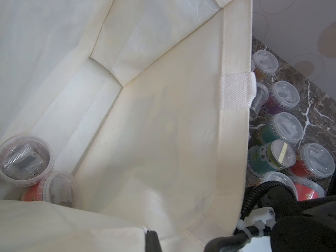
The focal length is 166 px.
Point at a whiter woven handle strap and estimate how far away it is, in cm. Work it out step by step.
Pixel: (237, 93)
Edge pixels: (237, 73), (238, 108)
Span in the image = √((238 − 237)² + (108 − 73)²) = 35 px
Real span ≈ 3.5 cm
Distance = focal length × real span ÷ span in the image = 166 × 3.5 ÷ 35 = 16.6 cm
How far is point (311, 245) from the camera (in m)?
0.111
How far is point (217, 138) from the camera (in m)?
0.178
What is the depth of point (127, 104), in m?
0.327
